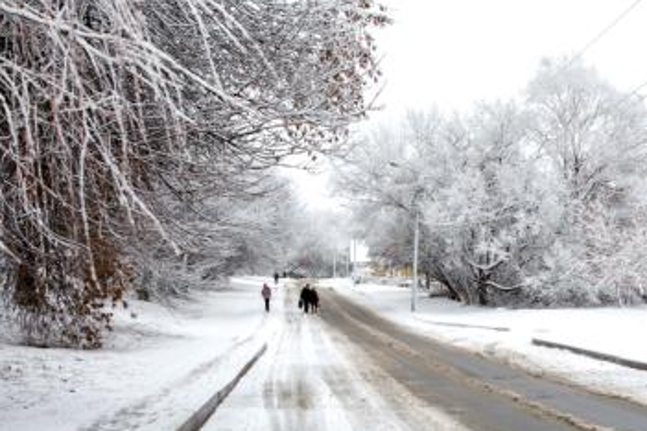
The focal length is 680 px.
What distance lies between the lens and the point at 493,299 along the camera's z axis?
1525 inches

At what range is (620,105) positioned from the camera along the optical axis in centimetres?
3603

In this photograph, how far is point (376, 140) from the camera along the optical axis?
41444 millimetres

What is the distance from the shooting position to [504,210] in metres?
35.4

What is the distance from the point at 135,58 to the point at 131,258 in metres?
9.49

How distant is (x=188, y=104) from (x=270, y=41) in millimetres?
964

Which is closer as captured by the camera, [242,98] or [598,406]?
[242,98]

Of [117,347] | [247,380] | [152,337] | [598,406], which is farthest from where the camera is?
[152,337]

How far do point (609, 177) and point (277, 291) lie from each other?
1197 inches

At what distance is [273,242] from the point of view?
144ft

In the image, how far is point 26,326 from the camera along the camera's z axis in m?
12.0

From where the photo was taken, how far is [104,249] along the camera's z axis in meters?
8.37

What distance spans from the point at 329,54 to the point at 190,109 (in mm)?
1532

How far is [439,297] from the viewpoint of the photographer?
4901cm

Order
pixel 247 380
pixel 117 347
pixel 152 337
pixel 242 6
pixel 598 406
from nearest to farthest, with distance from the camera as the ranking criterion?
pixel 242 6, pixel 598 406, pixel 247 380, pixel 117 347, pixel 152 337

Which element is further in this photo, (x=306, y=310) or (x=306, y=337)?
(x=306, y=310)

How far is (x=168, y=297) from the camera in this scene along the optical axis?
29052 millimetres

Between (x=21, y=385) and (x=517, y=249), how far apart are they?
3069cm

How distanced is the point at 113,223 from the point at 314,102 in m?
2.25

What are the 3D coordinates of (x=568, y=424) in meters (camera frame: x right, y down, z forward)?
(2.68, 2.29, 7.07)

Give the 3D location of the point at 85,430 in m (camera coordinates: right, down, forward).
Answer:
(-2.05, 1.88, 6.16)

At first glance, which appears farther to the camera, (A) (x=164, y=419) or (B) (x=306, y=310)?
(B) (x=306, y=310)

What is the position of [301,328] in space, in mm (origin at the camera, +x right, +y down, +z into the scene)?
(-762, 4140, 24892)
